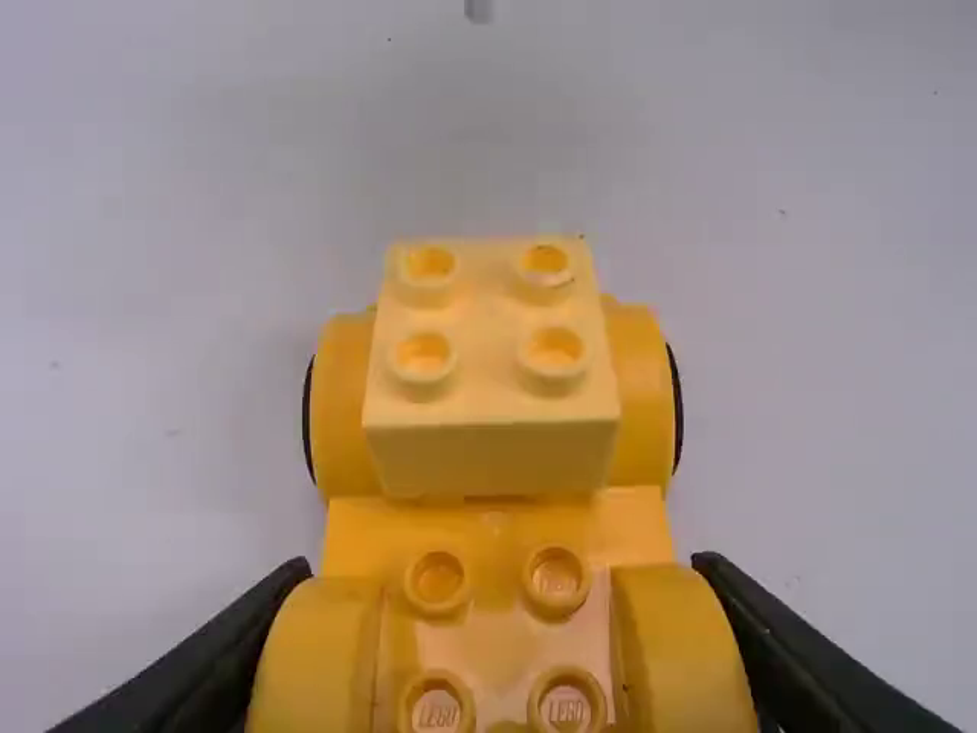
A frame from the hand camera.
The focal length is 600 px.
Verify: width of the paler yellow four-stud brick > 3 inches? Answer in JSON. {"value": false}
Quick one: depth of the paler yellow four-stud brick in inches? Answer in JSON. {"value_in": 3.1}
